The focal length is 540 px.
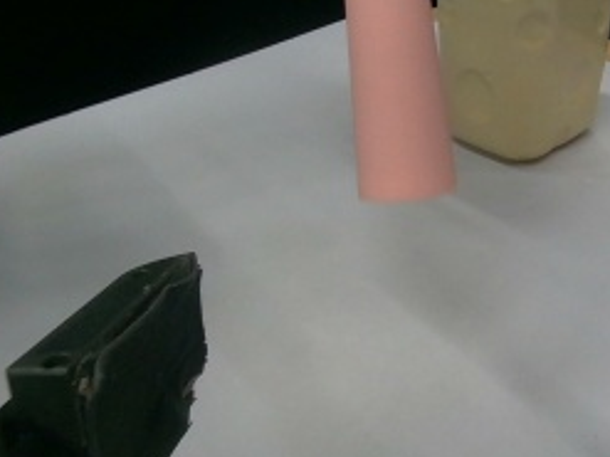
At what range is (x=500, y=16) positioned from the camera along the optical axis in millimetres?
279

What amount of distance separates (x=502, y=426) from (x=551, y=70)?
0.199 meters

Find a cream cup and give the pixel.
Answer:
[527, 53]

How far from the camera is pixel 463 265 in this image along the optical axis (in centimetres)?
26.2

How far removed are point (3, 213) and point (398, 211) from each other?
276 millimetres

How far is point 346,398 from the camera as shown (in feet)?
0.697

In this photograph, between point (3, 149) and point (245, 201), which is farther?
point (3, 149)

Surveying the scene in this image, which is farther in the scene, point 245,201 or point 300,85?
point 300,85

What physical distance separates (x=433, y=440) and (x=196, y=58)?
83.3 centimetres

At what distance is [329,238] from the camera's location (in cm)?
30.3

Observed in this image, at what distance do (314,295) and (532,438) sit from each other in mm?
122

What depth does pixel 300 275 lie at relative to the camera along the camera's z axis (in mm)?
281

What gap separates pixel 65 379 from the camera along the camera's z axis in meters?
0.063

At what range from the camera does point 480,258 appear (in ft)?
0.865

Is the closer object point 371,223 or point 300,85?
point 371,223

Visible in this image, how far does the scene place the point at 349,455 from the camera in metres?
0.192

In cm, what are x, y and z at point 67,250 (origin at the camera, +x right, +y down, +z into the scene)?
(-14.2, 1.4, 34.3)

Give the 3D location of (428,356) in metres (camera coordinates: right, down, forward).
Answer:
(0.052, 0.054, 0.221)
